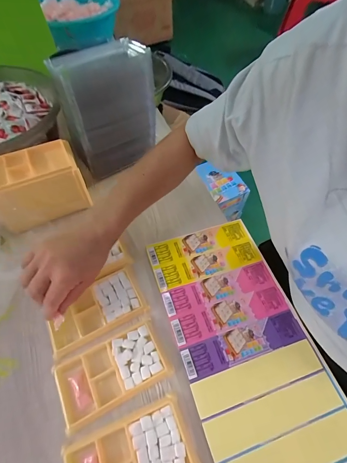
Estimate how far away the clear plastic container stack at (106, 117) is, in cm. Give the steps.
Edge pixels: (93, 46), (130, 165)
Real span ≈ 21.6 cm
Span in pixels = √((130 − 93)² + (165 − 46)²) = 125 px
Focal length ≈ 260 px
Distance from the camera = focal length × real span / span in pixels = 260 × 21.6 / 125 = 44.9 cm
